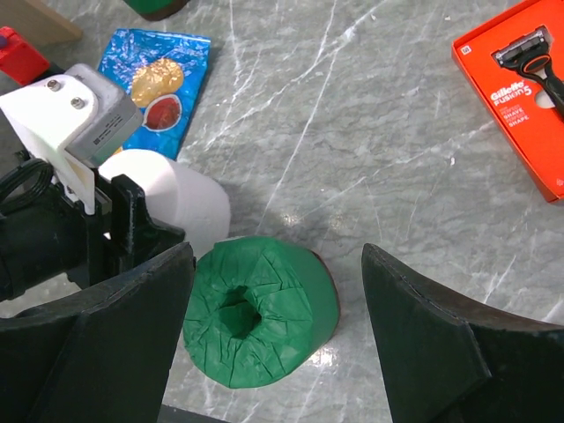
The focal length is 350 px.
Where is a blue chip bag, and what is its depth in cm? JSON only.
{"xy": [159, 66], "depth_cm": 45.2}
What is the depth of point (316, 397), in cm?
33.6
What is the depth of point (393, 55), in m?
0.37
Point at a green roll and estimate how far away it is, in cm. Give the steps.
Position in the image: (263, 306)
Edges: (246, 386), (279, 240)
Apparent span = sqrt((279 - 246)^2 + (386 - 240)^2) = 150 px
True span: about 10.9 cm
Depth = focal length * true span / apparent span = 350 * 10.9 / 150 = 25.4 cm
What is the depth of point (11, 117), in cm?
16.3
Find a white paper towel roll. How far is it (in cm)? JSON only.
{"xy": [187, 200], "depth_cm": 31.3}
